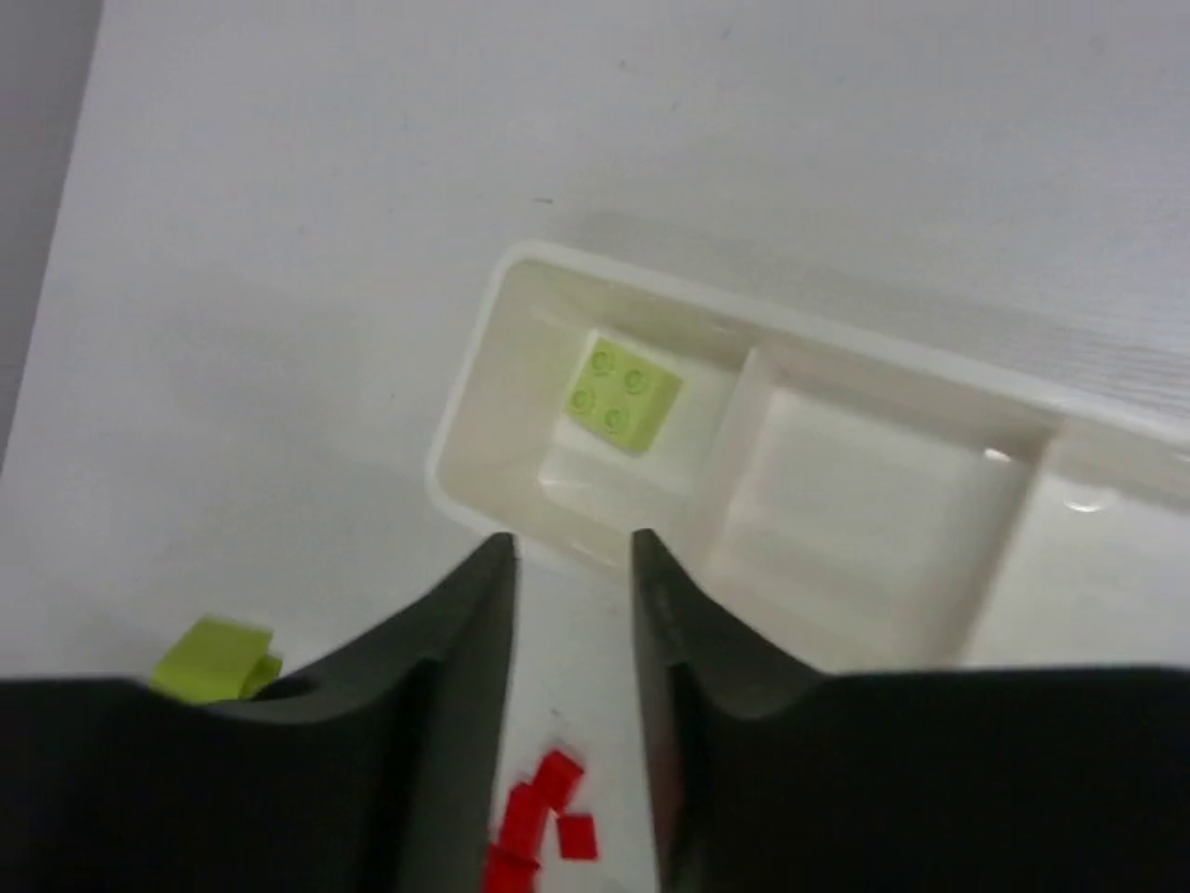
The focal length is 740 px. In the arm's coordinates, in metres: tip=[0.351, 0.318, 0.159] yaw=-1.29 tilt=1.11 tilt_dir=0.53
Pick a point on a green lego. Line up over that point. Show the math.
Green lego: pixel (621, 399)
Going straight down, the gripper lands at: (747, 559)
Gap right in the picture ~ -0.037 m
Gap up in the picture ~ 0.057 m
Picture right, in the arm's axes = (cos(yaw), sin(yaw)) = (cos(-1.29), sin(-1.29)) = (0.277, -0.961)
Picture up, in the arm's axes = (-sin(yaw), cos(yaw)) = (0.961, 0.277)
Move = gap right * picture right + gap up * picture up = -0.037 * (0.277, -0.961) + 0.057 * (0.961, 0.277) = (0.045, 0.051) m
New position = tip + move = (0.351, 0.318) + (0.045, 0.051) = (0.396, 0.369) m
Distance to move = sqrt(0.045**2 + 0.051**2) = 0.068 m
Lined up before the move (within 0.02 m)? 0.068 >= 0.02, so no
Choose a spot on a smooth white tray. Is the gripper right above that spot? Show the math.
Smooth white tray: pixel (895, 503)
Going straight down, the gripper lands at: (747, 559)
Gap right in the picture ~ 0.051 m
Gap up in the picture ~ 0.017 m
Picture right, in the arm's axes = (cos(yaw), sin(yaw)) = (cos(-1.29), sin(-1.29)) = (0.277, -0.961)
Picture up, in the arm's axes = (-sin(yaw), cos(yaw)) = (0.961, 0.277)
Move = gap right * picture right + gap up * picture up = 0.051 * (0.277, -0.961) + 0.017 * (0.961, 0.277) = (0.030, -0.044) m
New position = tip + move = (0.351, 0.318) + (0.030, -0.044) = (0.381, 0.274) m
Distance to move = sqrt(0.030**2 + (-0.044)**2) = 0.053 m
Lined up (within 0.02 m)? 0.053 >= 0.02, so no
